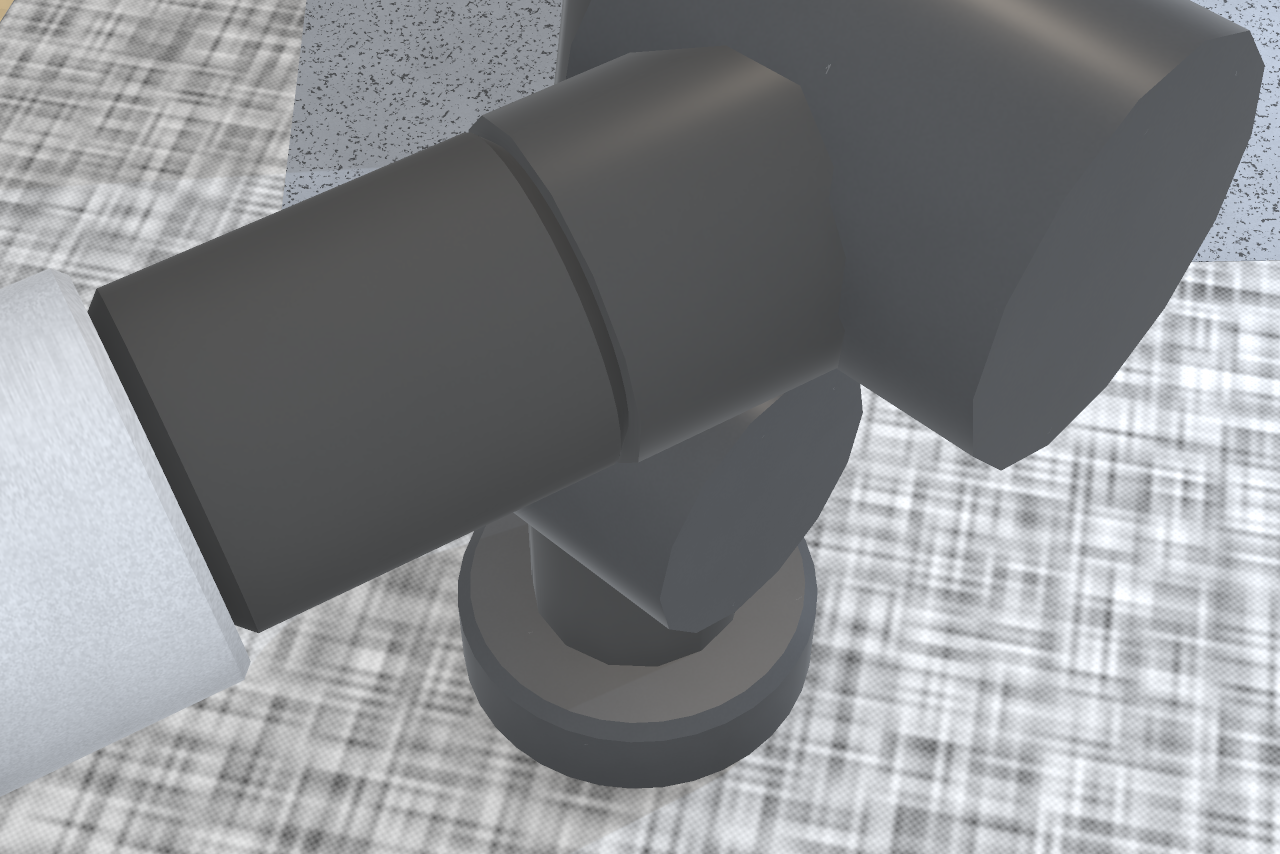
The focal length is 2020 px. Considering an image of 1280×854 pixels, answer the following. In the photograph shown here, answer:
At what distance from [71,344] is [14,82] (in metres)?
0.55

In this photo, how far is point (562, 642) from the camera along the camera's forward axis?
59.8cm

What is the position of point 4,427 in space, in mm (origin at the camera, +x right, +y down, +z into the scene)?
(-91, 0, 288)

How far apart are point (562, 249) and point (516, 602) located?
0.31 meters

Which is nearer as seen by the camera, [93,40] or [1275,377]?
[1275,377]

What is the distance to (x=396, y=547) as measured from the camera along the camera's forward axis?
31.9 centimetres

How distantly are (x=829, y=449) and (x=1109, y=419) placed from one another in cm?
18.6

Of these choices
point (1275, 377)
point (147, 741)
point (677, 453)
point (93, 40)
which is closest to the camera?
point (677, 453)

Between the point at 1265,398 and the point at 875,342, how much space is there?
0.42m

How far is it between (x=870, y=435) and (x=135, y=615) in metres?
0.43

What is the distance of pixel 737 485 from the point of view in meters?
0.51

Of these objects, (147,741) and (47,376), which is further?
(147,741)

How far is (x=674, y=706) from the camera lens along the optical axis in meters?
0.58

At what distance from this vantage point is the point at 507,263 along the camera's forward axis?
0.31 m

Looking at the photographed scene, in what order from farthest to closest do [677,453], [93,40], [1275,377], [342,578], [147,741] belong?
1. [93,40]
2. [1275,377]
3. [147,741]
4. [677,453]
5. [342,578]

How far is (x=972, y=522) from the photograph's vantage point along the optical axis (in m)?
0.67

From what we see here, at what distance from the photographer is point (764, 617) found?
60.3 cm

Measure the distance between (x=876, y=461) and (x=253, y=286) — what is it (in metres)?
0.41

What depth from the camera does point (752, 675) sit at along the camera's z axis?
0.59 meters

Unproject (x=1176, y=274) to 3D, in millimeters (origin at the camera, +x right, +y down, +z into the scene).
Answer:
(98, -28, 370)

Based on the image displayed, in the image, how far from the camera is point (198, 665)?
1.001 feet

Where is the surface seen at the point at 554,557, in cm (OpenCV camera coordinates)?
(-2.4, 3.7, 56.8)

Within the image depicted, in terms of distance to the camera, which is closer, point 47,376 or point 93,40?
point 47,376
